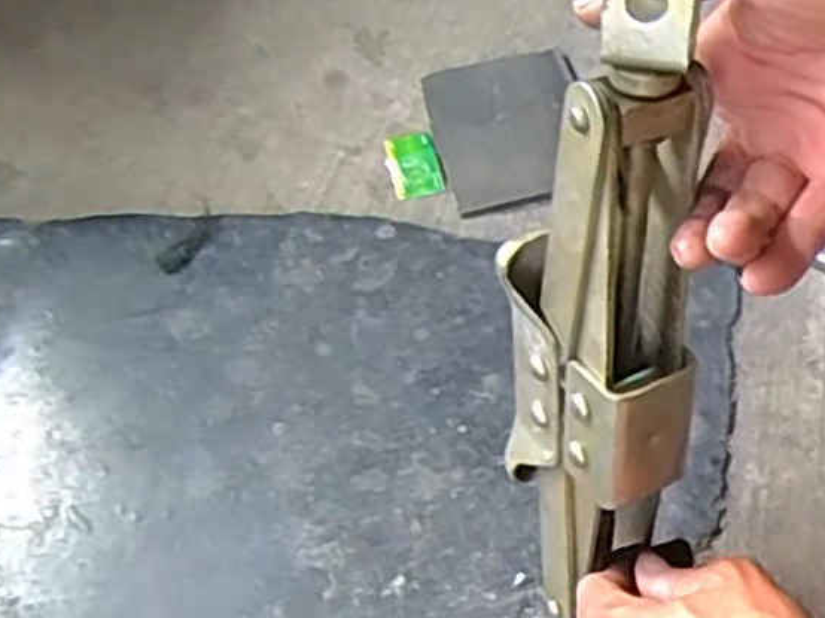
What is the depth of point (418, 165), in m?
0.72
